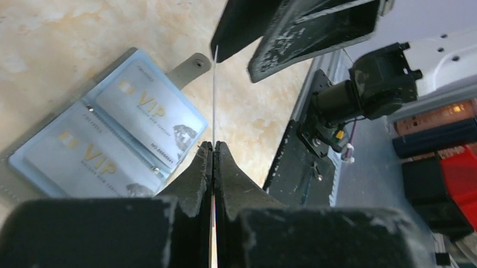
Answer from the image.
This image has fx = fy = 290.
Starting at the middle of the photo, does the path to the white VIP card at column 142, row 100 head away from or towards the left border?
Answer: towards
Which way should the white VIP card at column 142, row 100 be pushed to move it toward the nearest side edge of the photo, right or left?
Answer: left
